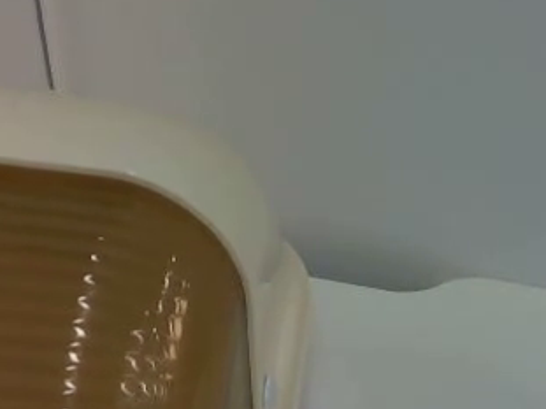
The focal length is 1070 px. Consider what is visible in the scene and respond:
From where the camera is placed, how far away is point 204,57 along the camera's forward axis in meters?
0.68

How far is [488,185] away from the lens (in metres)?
0.68

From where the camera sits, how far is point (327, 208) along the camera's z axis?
727 mm

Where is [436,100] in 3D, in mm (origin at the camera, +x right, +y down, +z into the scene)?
(99, -63, 652)

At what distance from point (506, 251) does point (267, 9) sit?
0.23m

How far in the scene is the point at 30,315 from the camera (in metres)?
0.39

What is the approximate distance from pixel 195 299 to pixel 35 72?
0.36 metres

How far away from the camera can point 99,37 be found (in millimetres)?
686

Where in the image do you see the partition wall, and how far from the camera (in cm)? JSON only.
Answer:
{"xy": [439, 43], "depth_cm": 62.8}

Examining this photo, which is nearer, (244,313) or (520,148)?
(244,313)

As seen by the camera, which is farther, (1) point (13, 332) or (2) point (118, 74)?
(2) point (118, 74)

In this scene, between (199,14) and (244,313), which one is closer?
(244,313)

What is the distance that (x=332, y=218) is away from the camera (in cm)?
73.3

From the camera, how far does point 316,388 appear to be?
64.5 cm

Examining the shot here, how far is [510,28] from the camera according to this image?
611 millimetres

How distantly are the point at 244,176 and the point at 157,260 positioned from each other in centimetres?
7.8

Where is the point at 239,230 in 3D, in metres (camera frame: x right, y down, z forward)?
(-0.013, 0.010, 0.414)

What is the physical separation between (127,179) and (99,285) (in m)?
0.04
